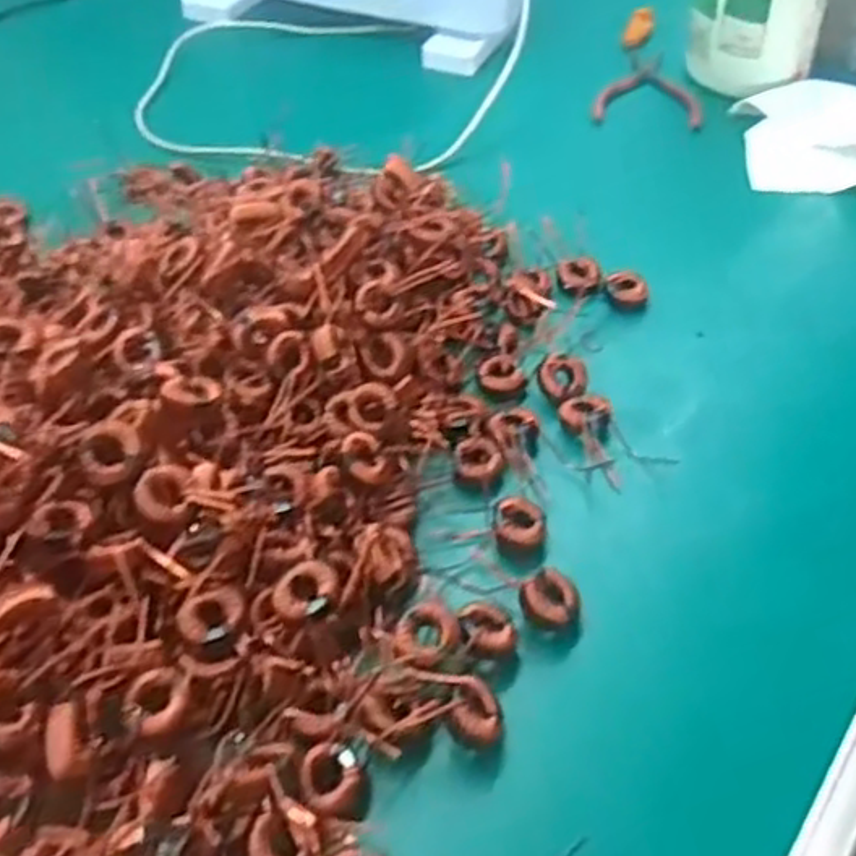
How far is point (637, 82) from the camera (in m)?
0.813
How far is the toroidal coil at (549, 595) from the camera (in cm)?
45.3
